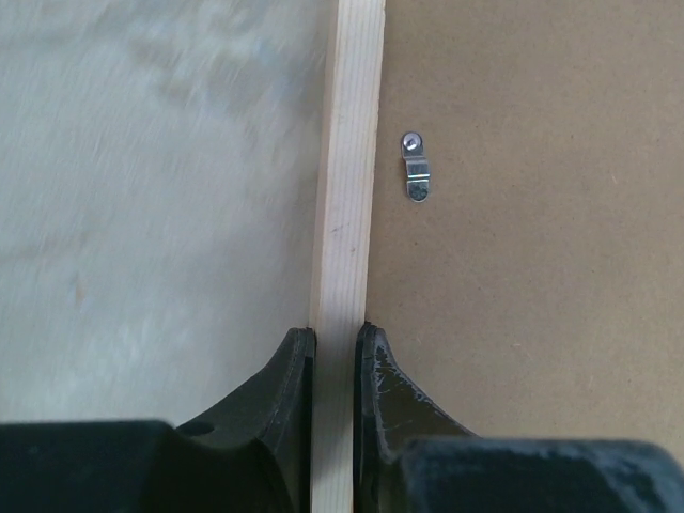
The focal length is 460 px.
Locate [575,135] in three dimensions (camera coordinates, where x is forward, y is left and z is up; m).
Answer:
(0.170, -0.089, 0.046)

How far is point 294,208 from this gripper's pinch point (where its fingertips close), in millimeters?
45

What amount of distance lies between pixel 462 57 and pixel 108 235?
132 mm

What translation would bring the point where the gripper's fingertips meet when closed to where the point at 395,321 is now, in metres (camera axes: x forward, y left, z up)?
(0.016, -0.020, 0.003)

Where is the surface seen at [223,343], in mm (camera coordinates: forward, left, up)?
(153, 39, -29)

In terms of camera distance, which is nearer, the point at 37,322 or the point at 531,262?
the point at 37,322

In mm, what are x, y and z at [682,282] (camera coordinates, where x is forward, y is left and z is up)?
(182, -142, -11)

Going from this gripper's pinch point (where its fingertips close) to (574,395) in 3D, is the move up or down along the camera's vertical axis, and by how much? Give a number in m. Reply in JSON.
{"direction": "down", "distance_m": 0.030}

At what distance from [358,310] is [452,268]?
40 millimetres

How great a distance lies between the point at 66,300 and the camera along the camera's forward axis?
0.144 metres

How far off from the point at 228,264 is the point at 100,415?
0.202 ft

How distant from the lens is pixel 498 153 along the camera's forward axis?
0.545 ft

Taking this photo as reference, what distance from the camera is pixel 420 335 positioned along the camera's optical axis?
16.6cm

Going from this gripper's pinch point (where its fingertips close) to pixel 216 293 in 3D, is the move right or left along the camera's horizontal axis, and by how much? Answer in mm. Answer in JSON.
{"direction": "left", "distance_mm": 40}

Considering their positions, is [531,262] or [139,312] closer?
[139,312]

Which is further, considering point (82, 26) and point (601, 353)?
point (601, 353)

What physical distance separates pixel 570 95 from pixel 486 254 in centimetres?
6.8

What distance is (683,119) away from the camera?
0.580 feet

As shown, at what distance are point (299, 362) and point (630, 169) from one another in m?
0.153

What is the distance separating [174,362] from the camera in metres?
0.150

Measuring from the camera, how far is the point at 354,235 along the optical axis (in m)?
0.153

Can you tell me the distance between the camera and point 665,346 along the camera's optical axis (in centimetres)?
18.3

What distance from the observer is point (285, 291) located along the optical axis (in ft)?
0.510

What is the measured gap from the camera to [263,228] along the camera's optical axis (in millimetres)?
153

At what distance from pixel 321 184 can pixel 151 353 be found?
7.7cm
